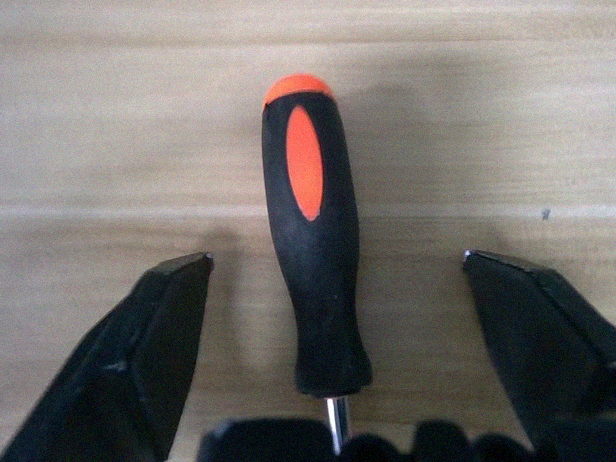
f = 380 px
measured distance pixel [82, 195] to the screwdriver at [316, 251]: 8.1 cm
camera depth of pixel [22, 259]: 11.6 cm
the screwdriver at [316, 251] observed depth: 9.6 cm
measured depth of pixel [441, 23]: 13.7 cm
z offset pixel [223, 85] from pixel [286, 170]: 3.3 cm
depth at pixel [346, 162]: 10.5 cm
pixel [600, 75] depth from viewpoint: 12.7 cm
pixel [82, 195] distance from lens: 12.2 cm
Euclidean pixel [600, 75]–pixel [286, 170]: 11.4 cm
